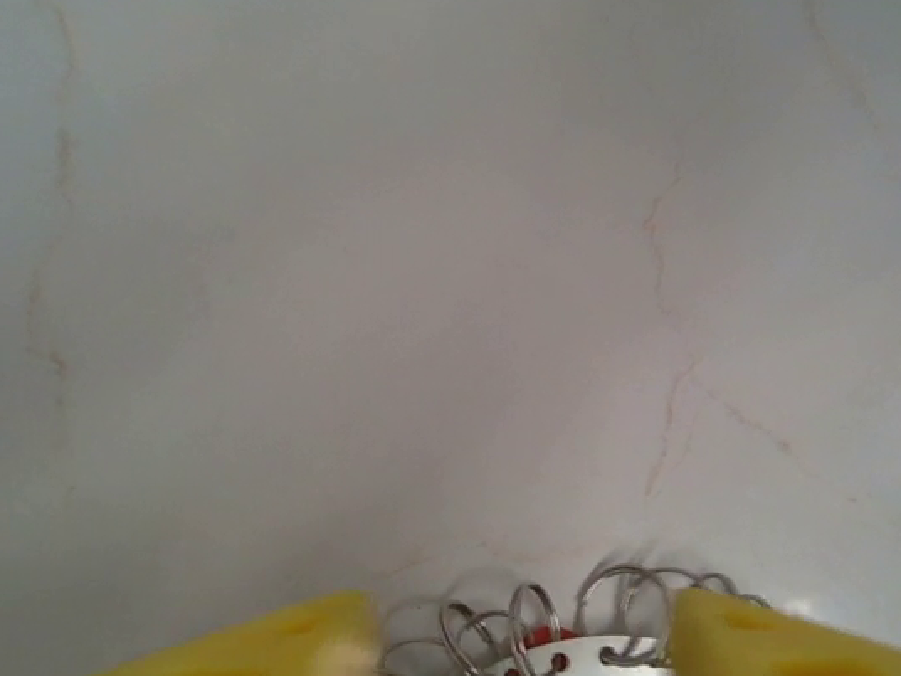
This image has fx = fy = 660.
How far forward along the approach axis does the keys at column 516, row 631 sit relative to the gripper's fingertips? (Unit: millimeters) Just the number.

45

